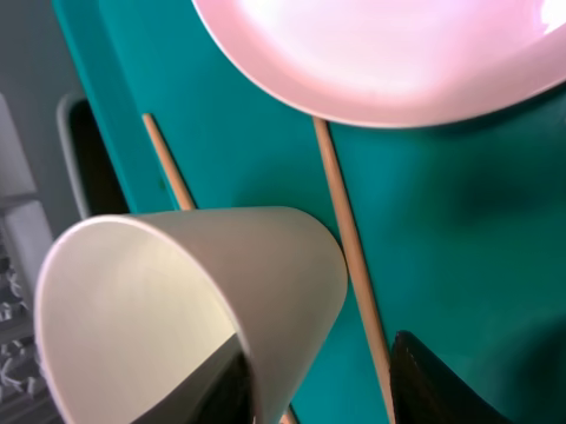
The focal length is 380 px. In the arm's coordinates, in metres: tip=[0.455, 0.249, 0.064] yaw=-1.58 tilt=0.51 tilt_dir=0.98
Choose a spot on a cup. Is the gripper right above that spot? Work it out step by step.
Cup: pixel (214, 269)
Spot straight below the gripper: (390, 275)
Offset right in the image: about -0.017 m
Offset up in the image: about 0.023 m
Image right, in the arm's axes = (cos(yaw), sin(yaw)) = (cos(-1.58), sin(-1.58)) = (-0.009, -1.000)
Image up, in the arm's axes = (-sin(yaw), cos(yaw)) = (1.000, -0.009)
Move = offset right * image right + offset up * image up = -0.017 * (-0.009, -1.000) + 0.023 * (1.000, -0.009) = (0.023, 0.017) m
Target = tip + move = (0.455, 0.249) + (0.023, 0.017) = (0.478, 0.266) m
Distance to move = sqrt(0.023^2 + 0.017^2) = 0.029 m
Lined up (within 0.02 m)? 0.029 >= 0.02, so no
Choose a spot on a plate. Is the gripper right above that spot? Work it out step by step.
Plate: pixel (392, 64)
Spot straight below the gripper: (390, 275)
Offset right in the image: about 0.000 m
Offset up in the image: about 0.079 m
Image right, in the arm's axes = (cos(yaw), sin(yaw)) = (cos(-1.58), sin(-1.58)) = (-0.009, -1.000)
Image up, in the arm's axes = (-sin(yaw), cos(yaw)) = (1.000, -0.009)
Move = offset right * image right + offset up * image up = 0.000 * (-0.009, -1.000) + 0.079 * (1.000, -0.009) = (0.079, -0.001) m
Target = tip + move = (0.455, 0.249) + (0.079, -0.001) = (0.534, 0.248) m
Distance to move = sqrt(0.079^2 + (-0.001)^2) = 0.079 m
Lined up (within 0.02 m)? 0.079 >= 0.02, so no
